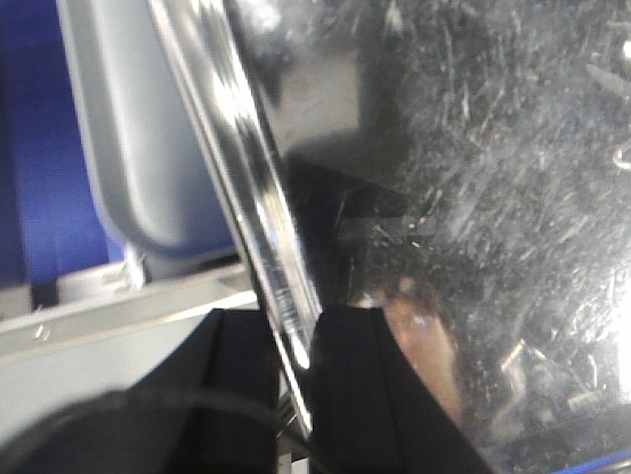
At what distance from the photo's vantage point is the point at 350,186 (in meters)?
0.168

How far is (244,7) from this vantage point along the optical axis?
0.551 ft

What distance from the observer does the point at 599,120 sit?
0.170 metres

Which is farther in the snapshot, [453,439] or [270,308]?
[270,308]

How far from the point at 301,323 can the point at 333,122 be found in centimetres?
6.0

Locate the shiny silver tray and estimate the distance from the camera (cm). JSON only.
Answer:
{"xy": [480, 205], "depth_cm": 17.0}

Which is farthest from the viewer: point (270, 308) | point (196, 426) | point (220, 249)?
point (220, 249)

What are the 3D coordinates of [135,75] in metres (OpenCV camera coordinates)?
(-0.072, -0.064, 0.221)

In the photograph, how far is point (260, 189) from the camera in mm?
168

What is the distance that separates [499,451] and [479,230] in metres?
0.067

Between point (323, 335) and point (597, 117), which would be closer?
point (323, 335)

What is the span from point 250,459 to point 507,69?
138 mm

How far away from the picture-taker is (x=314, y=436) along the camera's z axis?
8.6 centimetres

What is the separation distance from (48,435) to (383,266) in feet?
0.386

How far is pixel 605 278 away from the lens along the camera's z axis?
0.173 metres

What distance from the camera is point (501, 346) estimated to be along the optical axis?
17.3 centimetres

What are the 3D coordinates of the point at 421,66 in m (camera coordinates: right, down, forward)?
(0.031, -0.050, 0.168)

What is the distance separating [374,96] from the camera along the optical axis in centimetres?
16.8
